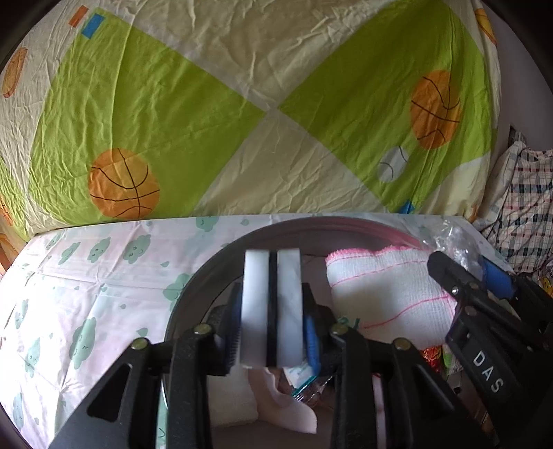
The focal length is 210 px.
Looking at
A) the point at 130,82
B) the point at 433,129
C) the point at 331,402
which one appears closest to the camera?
the point at 331,402

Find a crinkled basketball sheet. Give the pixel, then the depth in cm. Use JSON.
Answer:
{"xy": [207, 86], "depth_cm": 20.6}

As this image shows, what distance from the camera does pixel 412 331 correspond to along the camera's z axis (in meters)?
0.102

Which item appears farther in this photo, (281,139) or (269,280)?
(281,139)

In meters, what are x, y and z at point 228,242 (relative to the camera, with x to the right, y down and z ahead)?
(-0.060, 0.009, 0.301)

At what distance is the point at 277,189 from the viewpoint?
1.113ft

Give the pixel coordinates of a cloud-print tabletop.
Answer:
[86,276]

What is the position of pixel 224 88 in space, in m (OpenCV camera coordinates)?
(-0.057, -0.184, 0.212)

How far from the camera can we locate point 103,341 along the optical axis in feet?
0.519

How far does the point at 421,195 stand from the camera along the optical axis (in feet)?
1.117

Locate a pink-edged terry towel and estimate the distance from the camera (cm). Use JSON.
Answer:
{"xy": [380, 294], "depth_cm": 13.7}

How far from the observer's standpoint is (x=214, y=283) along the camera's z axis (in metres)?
0.160

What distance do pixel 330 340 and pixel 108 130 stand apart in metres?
0.351

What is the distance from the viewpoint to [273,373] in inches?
4.81

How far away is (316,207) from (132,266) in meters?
0.314

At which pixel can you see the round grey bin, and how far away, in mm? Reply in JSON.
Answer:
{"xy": [196, 278], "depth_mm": 151}

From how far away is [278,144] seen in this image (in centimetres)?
28.5

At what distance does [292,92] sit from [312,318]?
26.3 centimetres

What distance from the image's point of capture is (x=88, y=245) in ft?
0.963

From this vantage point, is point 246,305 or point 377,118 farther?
point 377,118

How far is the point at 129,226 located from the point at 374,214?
0.450 m
